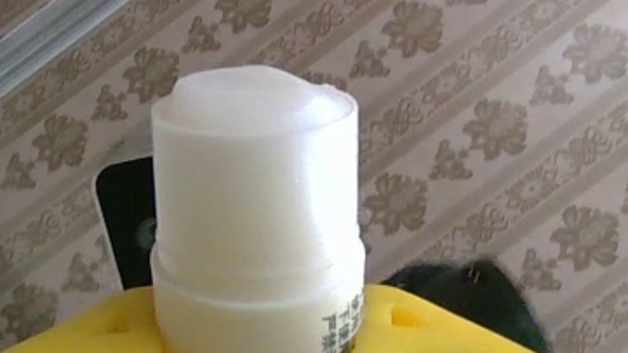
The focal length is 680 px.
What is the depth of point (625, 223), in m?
0.70
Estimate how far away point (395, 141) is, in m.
0.75
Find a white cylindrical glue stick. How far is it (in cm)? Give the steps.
Pixel: (258, 256)
Edge pixels: (153, 280), (362, 280)
Apparent span = 362 - 153 = 209 px
Physical span ≈ 2.3 cm
Distance from the camera = focal length × physical span / apparent span = 680 × 2.3 / 209 = 7.5 cm
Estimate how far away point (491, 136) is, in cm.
73.3
